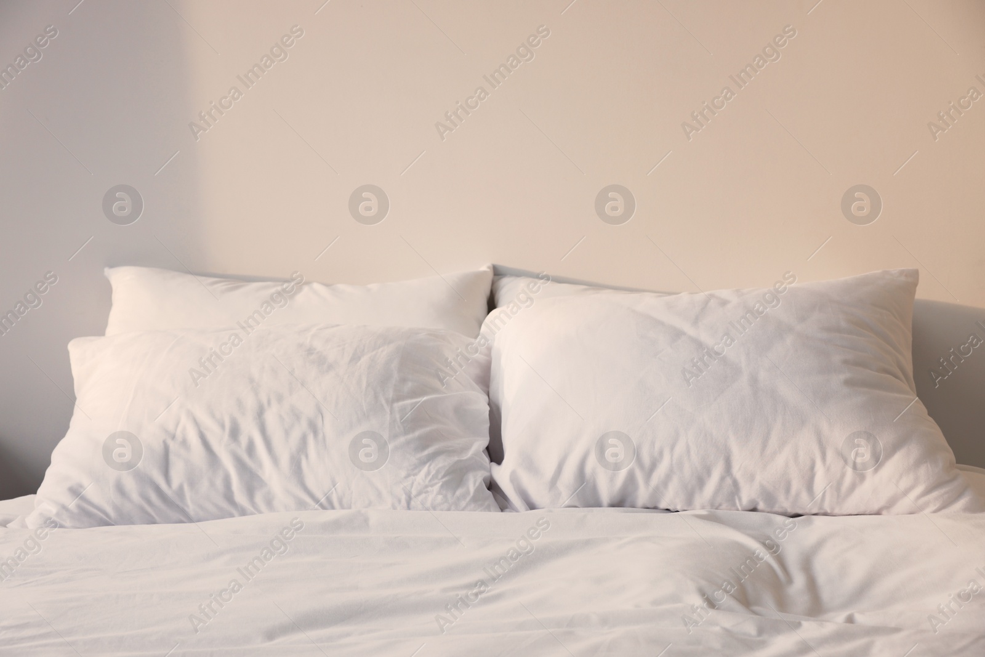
(1) I'd like the real length of the soft white pillow near (267, 428), please. In centimetres, please. Tell me briefly.
Solution: Maybe 64 centimetres.
(2) Depth estimate for the soft white pillow near (267, 428), please. In centimetres, please. Tell me briefly.
Solution: Depth: 132 centimetres.
